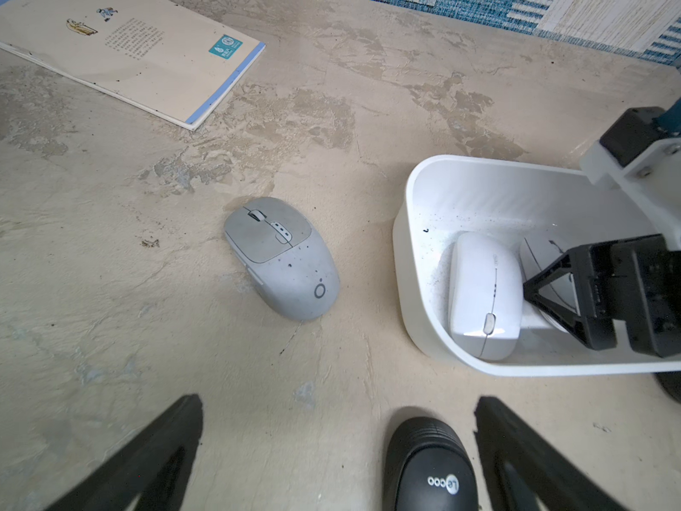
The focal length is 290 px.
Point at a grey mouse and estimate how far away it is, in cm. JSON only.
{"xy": [283, 260], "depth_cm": 20.5}
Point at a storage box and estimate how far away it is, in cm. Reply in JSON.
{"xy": [408, 199], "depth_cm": 21.4}
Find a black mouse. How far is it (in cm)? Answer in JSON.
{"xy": [430, 469], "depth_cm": 17.7}
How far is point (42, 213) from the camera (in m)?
0.221
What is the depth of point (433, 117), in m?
0.360
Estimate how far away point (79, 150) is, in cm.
24.9
